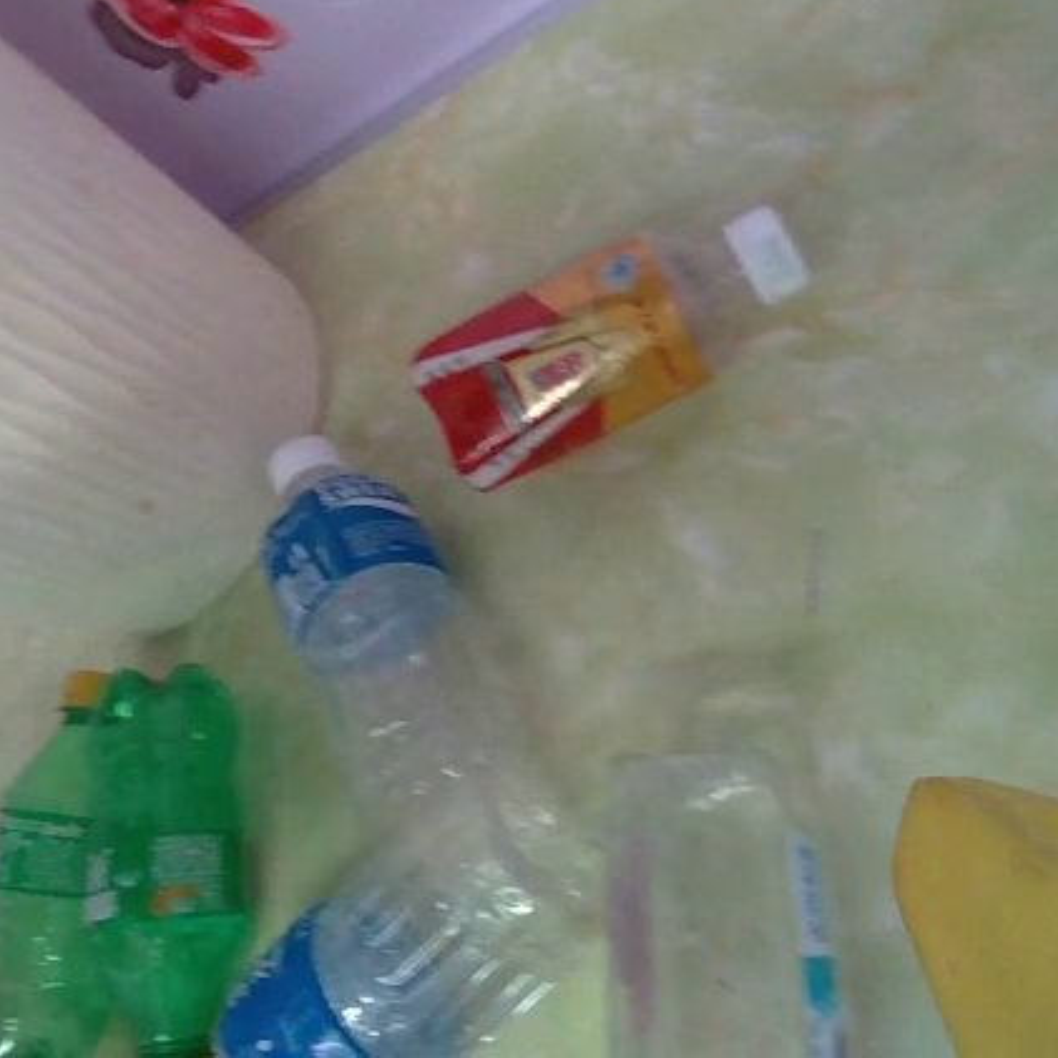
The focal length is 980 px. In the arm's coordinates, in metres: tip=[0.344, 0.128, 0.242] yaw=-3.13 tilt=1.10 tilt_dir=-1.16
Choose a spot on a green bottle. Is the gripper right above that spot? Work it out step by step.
Green bottle: pixel (169, 895)
Spot straight below the gripper: (956, 945)
Gap right in the picture ≈ -0.243 m
Gap up in the picture ≈ 0.028 m
Picture right, in the arm's axes = (cos(yaw), sin(yaw)) = (cos(-3.13), sin(-3.13)) = (-1.000, -0.012)
Picture up, in the arm's axes = (-sin(yaw), cos(yaw)) = (0.012, -1.000)
Move = gap right × picture right + gap up × picture up = -0.243 × (-1.000, -0.012) + 0.028 × (0.012, -1.000) = (0.243, -0.025) m
Target = tip + move = (0.344, 0.128) + (0.243, -0.025) = (0.587, 0.103) m
Length of the move = √(0.243² + (-0.025)²) = 0.244 m
Lined up (within 0.02 m)? 0.244 ≥ 0.02, so no
